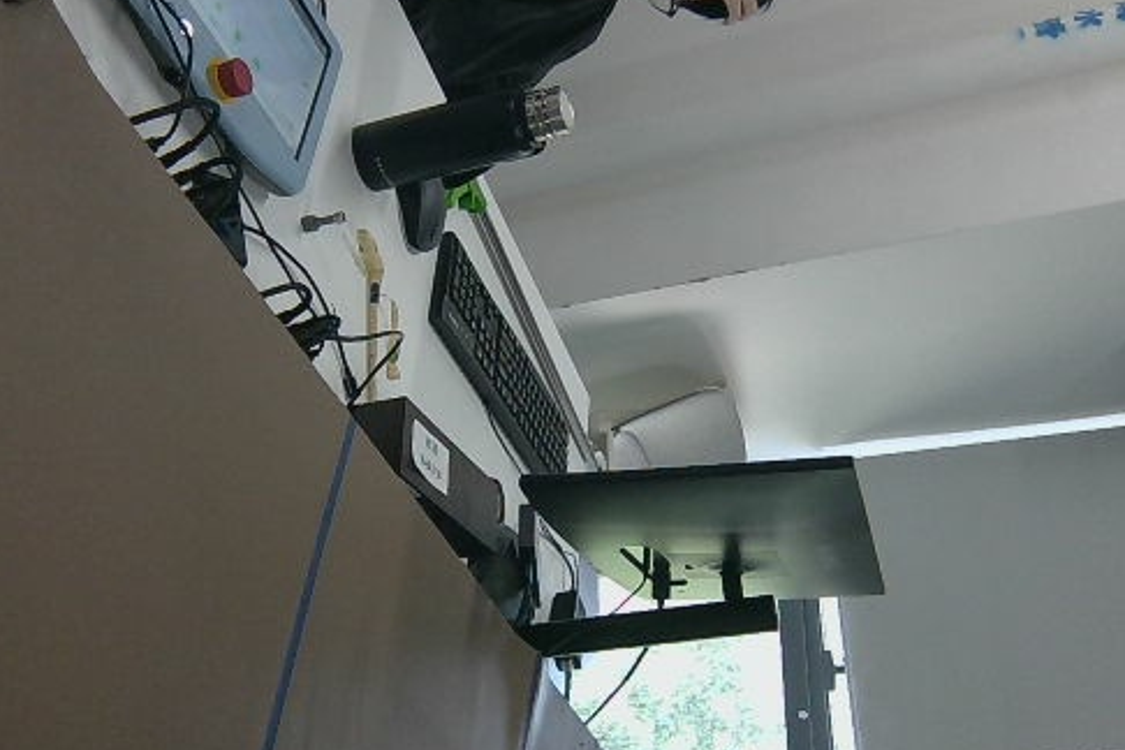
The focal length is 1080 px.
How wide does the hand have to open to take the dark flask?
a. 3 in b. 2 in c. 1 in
a
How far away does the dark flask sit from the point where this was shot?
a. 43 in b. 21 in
a
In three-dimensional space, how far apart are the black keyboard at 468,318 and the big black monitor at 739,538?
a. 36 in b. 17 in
b
